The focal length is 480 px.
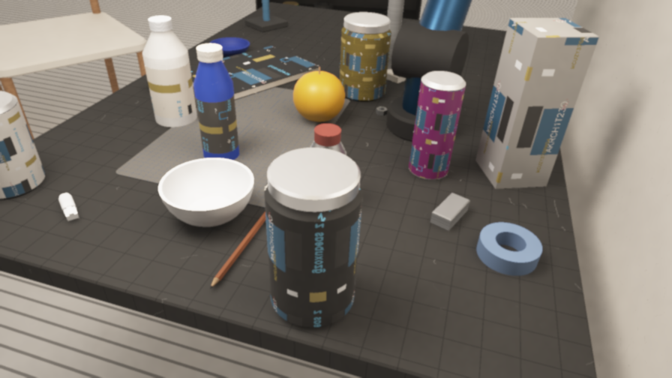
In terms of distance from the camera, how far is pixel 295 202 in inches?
13.86

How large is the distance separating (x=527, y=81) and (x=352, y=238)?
0.301 m

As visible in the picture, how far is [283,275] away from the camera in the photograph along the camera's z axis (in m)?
0.398

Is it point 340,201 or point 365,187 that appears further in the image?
point 365,187

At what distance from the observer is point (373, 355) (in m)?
0.410

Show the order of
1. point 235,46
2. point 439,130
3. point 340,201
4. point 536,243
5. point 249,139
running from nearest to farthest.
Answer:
1. point 340,201
2. point 536,243
3. point 439,130
4. point 249,139
5. point 235,46

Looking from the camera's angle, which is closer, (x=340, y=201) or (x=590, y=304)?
(x=340, y=201)

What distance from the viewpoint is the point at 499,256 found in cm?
49.1

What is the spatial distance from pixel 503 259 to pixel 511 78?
22.2cm

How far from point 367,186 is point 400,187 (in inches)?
1.64

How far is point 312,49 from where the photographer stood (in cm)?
103.6

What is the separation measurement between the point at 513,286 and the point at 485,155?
221 mm

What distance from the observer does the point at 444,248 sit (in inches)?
20.69

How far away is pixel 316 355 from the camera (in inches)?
16.66

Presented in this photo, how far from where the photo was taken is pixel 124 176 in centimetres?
61.6

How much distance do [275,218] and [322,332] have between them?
0.126 metres

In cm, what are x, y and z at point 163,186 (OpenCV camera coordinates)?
(-19.1, -0.3, 53.1)

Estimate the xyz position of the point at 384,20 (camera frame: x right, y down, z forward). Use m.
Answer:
(0.078, -0.272, 0.771)

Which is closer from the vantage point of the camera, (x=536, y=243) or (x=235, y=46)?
(x=536, y=243)

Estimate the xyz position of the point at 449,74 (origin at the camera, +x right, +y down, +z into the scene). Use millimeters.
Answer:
(139, -140, 586)

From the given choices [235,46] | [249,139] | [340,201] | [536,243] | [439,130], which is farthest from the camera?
[235,46]

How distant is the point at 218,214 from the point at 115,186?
18.2cm

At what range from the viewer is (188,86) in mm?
710
